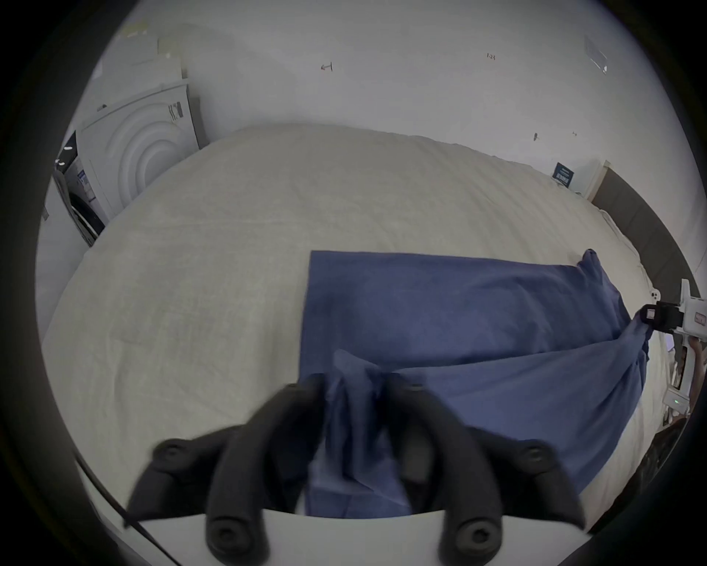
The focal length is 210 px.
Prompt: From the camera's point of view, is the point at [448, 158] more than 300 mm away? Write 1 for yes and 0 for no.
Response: 1

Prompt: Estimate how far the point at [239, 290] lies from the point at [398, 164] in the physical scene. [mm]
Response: 378

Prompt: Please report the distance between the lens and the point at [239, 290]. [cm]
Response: 17.8

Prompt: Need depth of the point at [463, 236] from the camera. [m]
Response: 0.244

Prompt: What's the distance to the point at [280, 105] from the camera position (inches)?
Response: 25.1

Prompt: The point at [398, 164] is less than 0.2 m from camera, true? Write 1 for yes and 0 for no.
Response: 0

